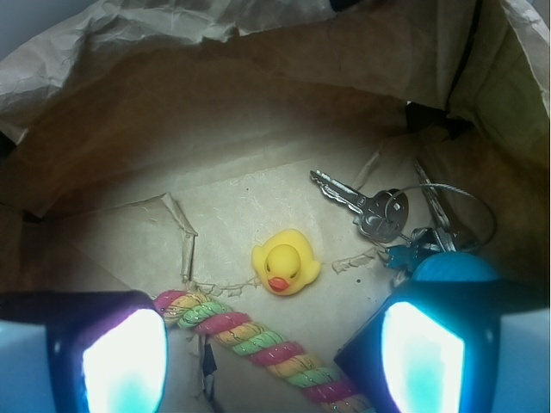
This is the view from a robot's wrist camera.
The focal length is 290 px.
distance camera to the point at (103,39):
9.4 centimetres
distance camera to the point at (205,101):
15.6 centimetres
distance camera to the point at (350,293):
15.0 centimetres
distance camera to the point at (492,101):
9.4 centimetres
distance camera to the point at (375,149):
16.8 centimetres
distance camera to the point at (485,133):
11.6 centimetres
